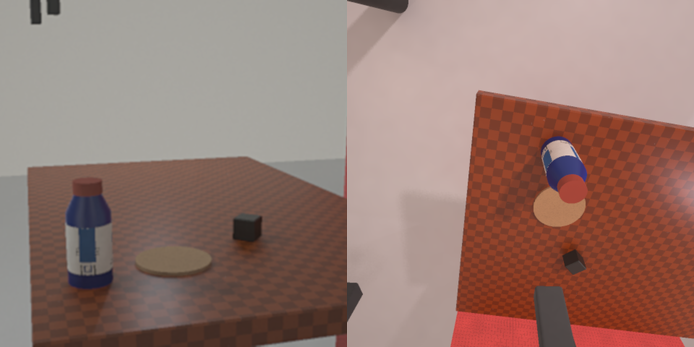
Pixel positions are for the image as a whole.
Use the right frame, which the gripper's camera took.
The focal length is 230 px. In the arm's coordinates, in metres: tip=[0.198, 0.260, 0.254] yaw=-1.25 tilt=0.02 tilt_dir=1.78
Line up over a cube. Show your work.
Cube: pixel (574, 262)
Spot straight below the gripper: (492, 114)
Offset right in the picture ≈ 0.151 m
Offset up in the picture ≈ -0.257 m
Picture right, in the arm's axes = (cos(yaw), sin(yaw)) = (cos(-1.25), sin(-1.25)) = (0.315, -0.949)
Picture up, in the arm's axes = (-sin(yaw), cos(yaw)) = (0.949, 0.315)
Move = offset right · picture right + offset up · picture up = 0.151 · (0.315, -0.949) + (-0.257) · (0.949, 0.315) = (-0.196, -0.224) m
Goal = tip + move = (0.198, 0.260) + (-0.196, -0.224) = (0.002, 0.036) m
Distance to move = √((-0.196)² + (-0.224)²) = 0.298 m
Lined up already (within 0.02 m)? 0.298 ≥ 0.02, so no
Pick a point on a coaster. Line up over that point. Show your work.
Coaster: pixel (556, 209)
Spot straight below the gripper: (492, 114)
Offset right in the picture ≈ 0.108 m
Offset up in the picture ≈ -0.155 m
Picture right, in the arm's axes = (cos(yaw), sin(yaw)) = (cos(-1.25), sin(-1.25)) = (0.315, -0.949)
Picture up, in the arm's axes = (-sin(yaw), cos(yaw)) = (0.949, 0.315)
Move = offset right · picture right + offset up · picture up = 0.108 · (0.315, -0.949) + (-0.155) · (0.949, 0.315) = (-0.113, -0.151) m
Goal = tip + move = (0.198, 0.260) + (-0.113, -0.151) = (0.085, 0.109) m
Distance to move = √((-0.113)² + (-0.151)²) = 0.189 m
Lined up already (within 0.02 m)? 0.189 ≥ 0.02, so no
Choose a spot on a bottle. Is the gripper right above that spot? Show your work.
Bottle: pixel (564, 169)
Spot straight below the gripper: (492, 114)
Offset right in the picture ≈ 0.086 m
Offset up in the picture ≈ -0.035 m
Picture right, in the arm's axes = (cos(yaw), sin(yaw)) = (cos(-1.25), sin(-1.25)) = (0.315, -0.949)
Picture up, in the arm's axes = (-sin(yaw), cos(yaw)) = (0.949, 0.315)
Move = offset right · picture right + offset up · picture up = 0.086 · (0.315, -0.949) + (-0.035) · (0.949, 0.315) = (-0.006, -0.093) m
Goal = tip + move = (0.198, 0.260) + (-0.006, -0.093) = (0.192, 0.167) m
Distance to move = √((-0.006)² + (-0.093)²) = 0.093 m
Lined up (within 0.02 m)? 0.093 ≥ 0.02, so no
